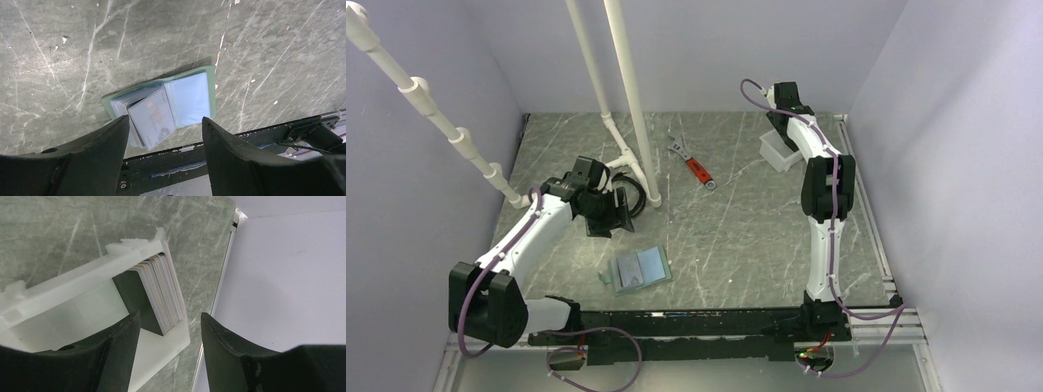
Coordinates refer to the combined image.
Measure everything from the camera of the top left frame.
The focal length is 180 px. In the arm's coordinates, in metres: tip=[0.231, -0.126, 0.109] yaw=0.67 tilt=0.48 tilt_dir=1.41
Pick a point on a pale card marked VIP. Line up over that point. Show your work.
Pale card marked VIP: at (151, 117)
Going straight down, the gripper lands at: (140, 72)
Error right in the image ≈ 0.005 m
Error up in the image ≈ -0.059 m
Image right, in the arm's axes = (cos(yaw), sin(yaw)) = (cos(0.67), sin(0.67)) = (0.784, 0.621)
Image up, in the arm's axes = (-sin(yaw), cos(yaw)) = (-0.621, 0.784)
Move = error right × image right + error up × image up = 0.005 × (0.784, 0.621) + (-0.059) × (-0.621, 0.784) = (0.041, -0.043) m
New position = tip + move = (0.231, -0.126) + (0.041, -0.043) = (0.272, -0.169) m
Length of the move = √(0.041² + (-0.043)²) = 0.059 m
Lined up before moving (within 0.02 m)? 0.059 ≥ 0.02, so no
